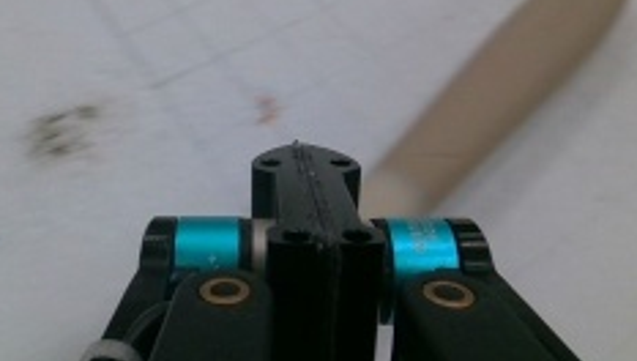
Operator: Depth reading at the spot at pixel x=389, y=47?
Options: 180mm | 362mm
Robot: 180mm
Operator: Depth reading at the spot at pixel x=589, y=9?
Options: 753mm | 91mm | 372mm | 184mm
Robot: 184mm
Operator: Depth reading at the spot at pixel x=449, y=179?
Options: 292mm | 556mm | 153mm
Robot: 153mm
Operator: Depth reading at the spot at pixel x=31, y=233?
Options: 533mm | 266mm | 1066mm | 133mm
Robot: 133mm
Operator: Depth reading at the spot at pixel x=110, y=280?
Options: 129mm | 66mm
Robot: 129mm
